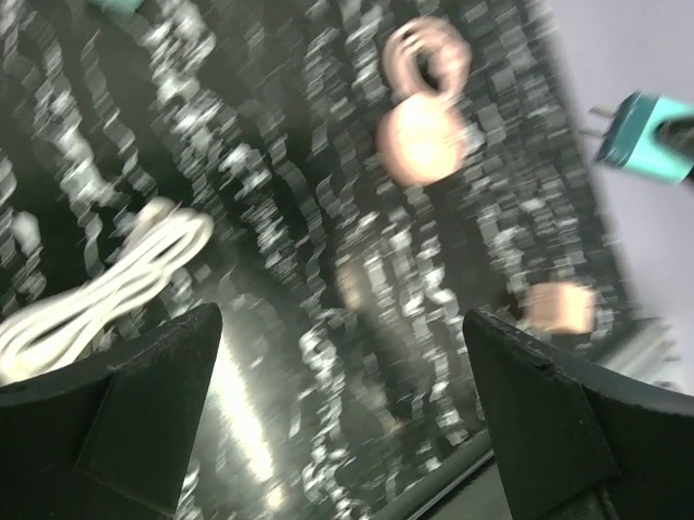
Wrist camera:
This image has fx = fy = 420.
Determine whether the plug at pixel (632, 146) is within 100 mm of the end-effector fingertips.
nope

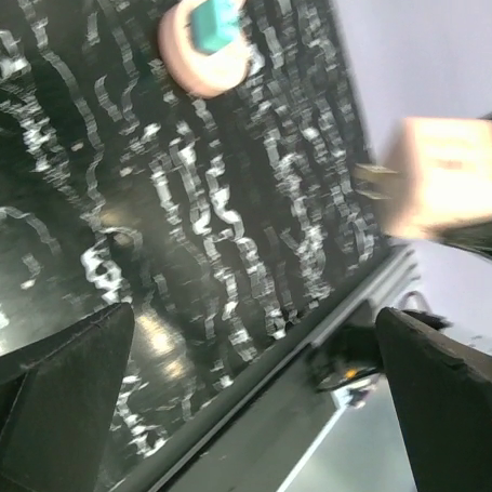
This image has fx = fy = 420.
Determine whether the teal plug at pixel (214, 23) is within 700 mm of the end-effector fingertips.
yep

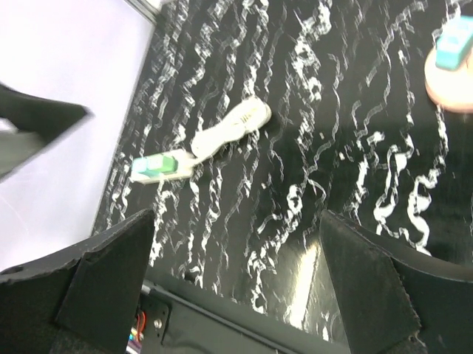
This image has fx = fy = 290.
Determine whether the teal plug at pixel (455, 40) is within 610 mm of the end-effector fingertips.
yep

